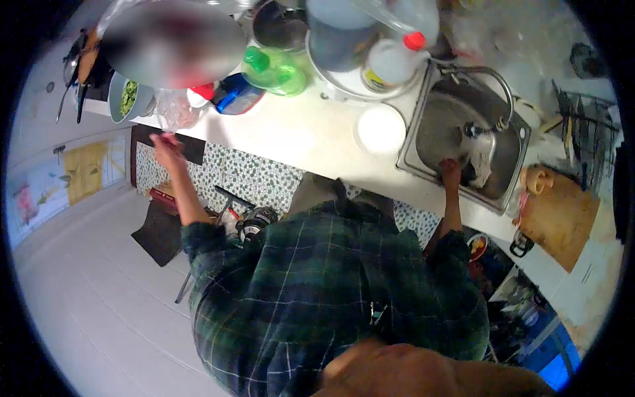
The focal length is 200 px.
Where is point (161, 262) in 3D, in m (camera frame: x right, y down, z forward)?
(-1.016, 0.446, 0.974)

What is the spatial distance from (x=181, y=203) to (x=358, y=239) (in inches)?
14.82

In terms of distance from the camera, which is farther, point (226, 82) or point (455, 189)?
point (455, 189)

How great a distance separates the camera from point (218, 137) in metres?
0.585

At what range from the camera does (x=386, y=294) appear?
22.0cm

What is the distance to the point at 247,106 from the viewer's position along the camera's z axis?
19.61 inches

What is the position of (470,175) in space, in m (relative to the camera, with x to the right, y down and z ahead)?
(0.645, -0.078, 0.688)

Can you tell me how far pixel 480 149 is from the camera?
672mm

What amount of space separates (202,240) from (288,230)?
0.204 metres

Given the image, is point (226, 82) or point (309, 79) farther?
point (309, 79)

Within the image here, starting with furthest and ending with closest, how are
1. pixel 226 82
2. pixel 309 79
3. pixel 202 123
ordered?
pixel 202 123, pixel 309 79, pixel 226 82

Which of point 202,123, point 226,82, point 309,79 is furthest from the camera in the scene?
point 202,123

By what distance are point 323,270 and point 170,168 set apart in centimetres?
39.9

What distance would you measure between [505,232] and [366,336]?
2.763 feet

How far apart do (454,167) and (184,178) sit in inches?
28.75

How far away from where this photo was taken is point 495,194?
25.96 inches

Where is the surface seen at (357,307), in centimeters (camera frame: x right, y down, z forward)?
(4.3, 12.7, 19.8)

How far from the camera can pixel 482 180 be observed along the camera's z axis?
67.4 cm

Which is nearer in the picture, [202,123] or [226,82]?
[226,82]

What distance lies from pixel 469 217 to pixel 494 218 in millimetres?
134

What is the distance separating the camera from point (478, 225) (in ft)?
2.004

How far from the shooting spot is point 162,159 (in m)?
0.369

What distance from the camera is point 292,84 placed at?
0.490m
